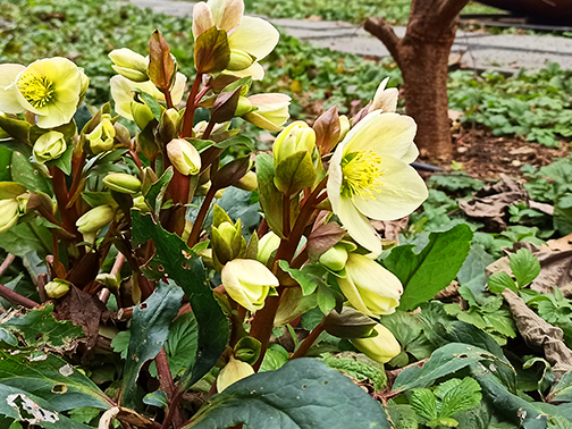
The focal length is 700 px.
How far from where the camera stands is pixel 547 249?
1.45 m

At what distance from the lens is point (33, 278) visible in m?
1.04

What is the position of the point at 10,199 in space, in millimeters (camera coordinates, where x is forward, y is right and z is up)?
(828, -327, 19)

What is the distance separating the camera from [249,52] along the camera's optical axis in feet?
2.54

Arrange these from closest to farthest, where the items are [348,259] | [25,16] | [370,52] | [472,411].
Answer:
1. [348,259]
2. [472,411]
3. [370,52]
4. [25,16]

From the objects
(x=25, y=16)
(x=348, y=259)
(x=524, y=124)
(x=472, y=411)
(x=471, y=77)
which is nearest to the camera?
(x=348, y=259)

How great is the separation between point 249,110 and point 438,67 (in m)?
1.41

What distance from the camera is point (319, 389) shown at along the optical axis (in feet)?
1.88

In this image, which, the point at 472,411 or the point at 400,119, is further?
the point at 472,411

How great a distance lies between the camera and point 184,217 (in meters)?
0.81

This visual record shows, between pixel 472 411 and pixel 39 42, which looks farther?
pixel 39 42

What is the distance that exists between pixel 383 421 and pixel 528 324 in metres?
0.56

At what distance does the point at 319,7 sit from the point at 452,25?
589 centimetres

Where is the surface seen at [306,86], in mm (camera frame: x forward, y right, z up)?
(3197, 97, 592)

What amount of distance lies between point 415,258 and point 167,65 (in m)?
0.36

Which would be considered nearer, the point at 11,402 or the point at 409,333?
the point at 11,402

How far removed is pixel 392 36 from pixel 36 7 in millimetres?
4705

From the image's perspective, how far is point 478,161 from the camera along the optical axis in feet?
7.40

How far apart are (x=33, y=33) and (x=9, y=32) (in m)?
0.19

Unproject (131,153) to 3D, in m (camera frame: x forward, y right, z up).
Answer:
(0.86, -0.19, 0.08)

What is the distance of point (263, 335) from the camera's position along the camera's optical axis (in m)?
0.68

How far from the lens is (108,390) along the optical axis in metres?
0.78

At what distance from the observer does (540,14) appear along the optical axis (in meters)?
6.03
